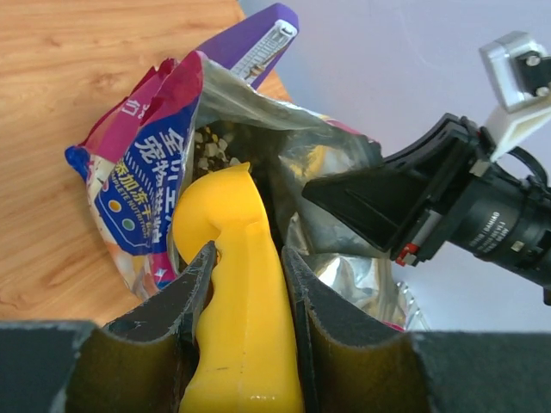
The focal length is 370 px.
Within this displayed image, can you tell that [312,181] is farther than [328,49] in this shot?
No

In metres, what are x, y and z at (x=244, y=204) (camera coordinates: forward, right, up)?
(0.169, -0.015, 0.001)

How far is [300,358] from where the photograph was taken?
0.083 meters

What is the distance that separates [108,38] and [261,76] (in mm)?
219

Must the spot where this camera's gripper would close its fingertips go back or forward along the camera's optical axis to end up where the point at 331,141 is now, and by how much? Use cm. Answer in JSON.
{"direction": "forward", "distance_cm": 12.7}

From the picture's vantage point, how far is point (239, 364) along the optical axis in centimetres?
7.8

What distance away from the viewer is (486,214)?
0.246 meters

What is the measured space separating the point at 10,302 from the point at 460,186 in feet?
1.319

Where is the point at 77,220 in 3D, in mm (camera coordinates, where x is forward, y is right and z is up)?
(407, -224, -16)

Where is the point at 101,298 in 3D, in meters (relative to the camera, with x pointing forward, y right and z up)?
(0.401, -0.194, -0.103)

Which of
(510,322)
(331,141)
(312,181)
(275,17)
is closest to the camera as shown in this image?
(331,141)

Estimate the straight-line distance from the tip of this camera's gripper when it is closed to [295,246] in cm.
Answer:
19.2

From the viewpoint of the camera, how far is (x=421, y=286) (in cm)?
84.1

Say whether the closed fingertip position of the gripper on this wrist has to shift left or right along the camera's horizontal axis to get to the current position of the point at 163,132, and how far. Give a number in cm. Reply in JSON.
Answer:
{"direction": "left", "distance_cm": 6.6}

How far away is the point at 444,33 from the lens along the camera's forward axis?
61.2 cm

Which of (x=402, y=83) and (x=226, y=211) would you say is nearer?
(x=226, y=211)

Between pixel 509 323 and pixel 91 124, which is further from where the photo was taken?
pixel 509 323

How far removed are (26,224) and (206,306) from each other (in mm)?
368

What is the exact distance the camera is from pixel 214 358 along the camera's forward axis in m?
0.079

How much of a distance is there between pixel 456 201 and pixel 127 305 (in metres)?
0.356

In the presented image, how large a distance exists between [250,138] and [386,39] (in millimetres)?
472

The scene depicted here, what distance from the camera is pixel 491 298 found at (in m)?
0.763

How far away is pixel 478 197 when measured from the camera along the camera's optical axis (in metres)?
0.235

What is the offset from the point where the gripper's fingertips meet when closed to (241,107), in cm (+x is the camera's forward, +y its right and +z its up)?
(7.1, -1.0, 7.7)

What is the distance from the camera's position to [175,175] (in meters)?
0.258

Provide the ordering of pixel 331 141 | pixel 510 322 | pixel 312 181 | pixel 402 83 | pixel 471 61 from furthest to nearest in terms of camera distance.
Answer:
1. pixel 510 322
2. pixel 402 83
3. pixel 471 61
4. pixel 312 181
5. pixel 331 141

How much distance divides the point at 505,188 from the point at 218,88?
0.192 m
